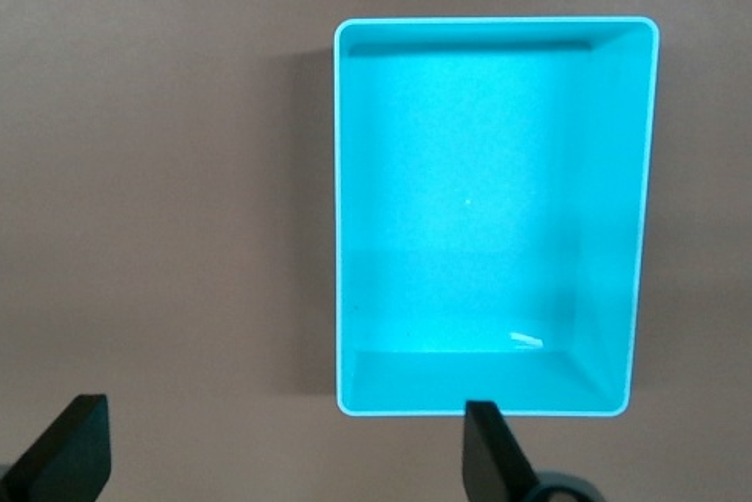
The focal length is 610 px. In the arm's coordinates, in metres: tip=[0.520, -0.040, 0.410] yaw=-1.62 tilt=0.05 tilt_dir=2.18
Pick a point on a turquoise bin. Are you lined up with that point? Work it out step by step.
Turquoise bin: at (493, 136)
Going straight down, the gripper lands at: (331, 207)
Offset right in the picture ≈ 0.145 m
Offset up in the picture ≈ 0.048 m
Picture right, in the arm's axes = (cos(yaw), sin(yaw)) = (cos(-1.62), sin(-1.62)) = (-0.049, -0.999)
Picture up, in the arm's axes = (-sin(yaw), cos(yaw)) = (0.999, -0.049)
Move = offset right × picture right + offset up × picture up = 0.145 × (-0.049, -0.999) + 0.048 × (0.999, -0.049) = (0.041, -0.147) m
Target = tip + move = (0.520, -0.040) + (0.041, -0.147) = (0.561, -0.187) m
Distance to move = √(0.041² + (-0.147)²) = 0.153 m
Lined up (within 0.02 m)? 0.153 ≥ 0.02, so no
